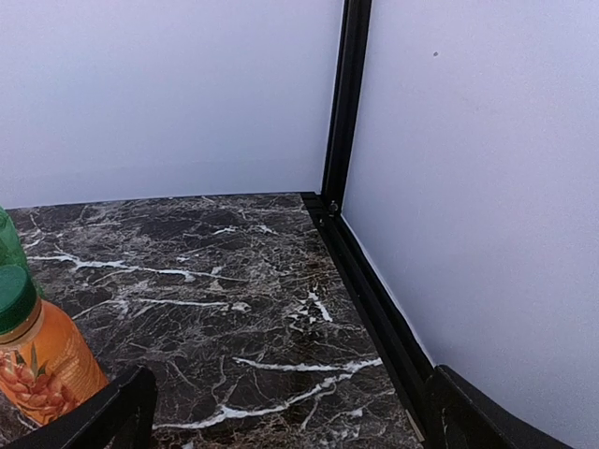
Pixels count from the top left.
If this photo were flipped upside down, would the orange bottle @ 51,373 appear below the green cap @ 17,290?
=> no
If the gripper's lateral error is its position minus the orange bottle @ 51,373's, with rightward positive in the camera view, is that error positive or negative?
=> positive
